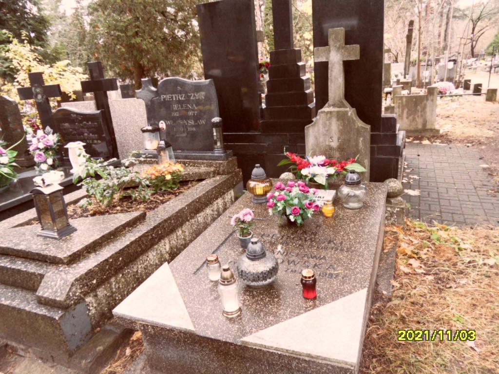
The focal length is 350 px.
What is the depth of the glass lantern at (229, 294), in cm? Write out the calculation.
Edges: (224, 265), (233, 318)
True size ≈ 21.4 cm
Size in the image = √((233 − 224)² + (318 − 265)²) = 54 px
Depth = focal length × true size / size in the image = 350 × 21.4 / 54 = 138.7 cm
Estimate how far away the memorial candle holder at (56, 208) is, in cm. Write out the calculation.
Edges: (45, 172), (59, 239)
True size ≈ 42.1 cm
Size in the image = √((59 − 45)² + (239 − 172)²) = 68 px
Depth = focal length × true size / size in the image = 350 × 42.1 / 68 = 216.7 cm
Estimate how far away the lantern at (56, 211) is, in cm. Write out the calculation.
Edges: (50, 185), (58, 239)
True size ≈ 33.8 cm
Size in the image = √((58 − 50)² + (239 − 185)²) = 55 px
Depth = focal length × true size / size in the image = 350 × 33.8 / 55 = 215.1 cm
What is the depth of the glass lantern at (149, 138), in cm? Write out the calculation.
Edges: (150, 125), (150, 150)
True size ≈ 28.4 cm
Size in the image = 150 − 125 = 25 px
Depth = focal length × true size / size in the image = 350 × 28.4 / 25 = 397.6 cm
